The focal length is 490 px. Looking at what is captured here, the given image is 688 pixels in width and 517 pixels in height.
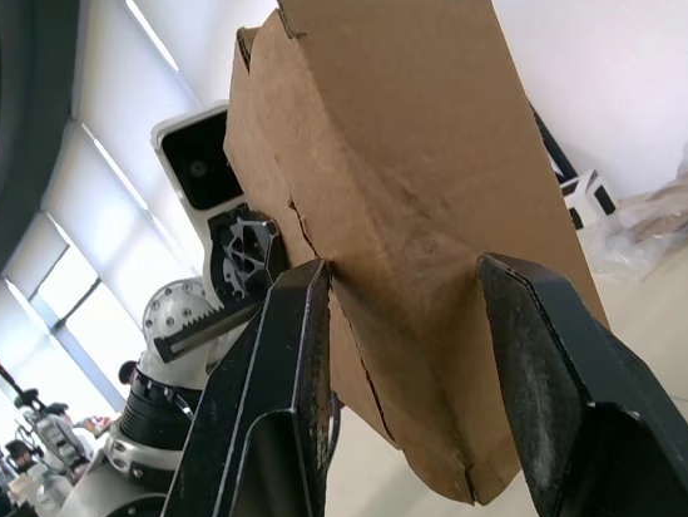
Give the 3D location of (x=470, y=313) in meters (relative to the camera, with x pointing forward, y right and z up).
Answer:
(0.096, 0.025, -0.011)

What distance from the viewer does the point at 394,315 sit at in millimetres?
93

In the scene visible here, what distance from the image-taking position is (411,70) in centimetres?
10.2

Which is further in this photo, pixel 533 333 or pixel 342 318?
pixel 342 318

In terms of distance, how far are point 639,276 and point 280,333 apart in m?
0.667

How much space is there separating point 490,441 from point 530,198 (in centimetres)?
5.7

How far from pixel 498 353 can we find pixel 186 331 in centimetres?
13.4

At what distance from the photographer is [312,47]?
9.1 cm

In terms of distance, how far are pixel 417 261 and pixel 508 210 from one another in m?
0.031

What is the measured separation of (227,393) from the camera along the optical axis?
2.49 inches

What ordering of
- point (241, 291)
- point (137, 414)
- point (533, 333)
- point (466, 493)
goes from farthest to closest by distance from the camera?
point (137, 414) > point (241, 291) > point (466, 493) > point (533, 333)

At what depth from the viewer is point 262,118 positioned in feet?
0.380

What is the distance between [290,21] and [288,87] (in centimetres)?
1.3

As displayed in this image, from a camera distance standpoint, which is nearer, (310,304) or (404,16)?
(310,304)

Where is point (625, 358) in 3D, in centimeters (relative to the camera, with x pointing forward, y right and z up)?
(6.1, 3.6, -1.3)

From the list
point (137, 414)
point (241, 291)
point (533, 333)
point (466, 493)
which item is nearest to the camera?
point (533, 333)

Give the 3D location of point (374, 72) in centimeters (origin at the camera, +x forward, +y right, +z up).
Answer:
(9.7, 0.6, 3.7)

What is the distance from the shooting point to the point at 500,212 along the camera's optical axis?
0.109 metres

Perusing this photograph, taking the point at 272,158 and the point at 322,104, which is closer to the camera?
the point at 322,104

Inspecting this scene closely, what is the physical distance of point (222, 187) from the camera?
235 millimetres

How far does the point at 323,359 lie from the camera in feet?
0.251

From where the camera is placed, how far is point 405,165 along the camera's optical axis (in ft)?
0.317
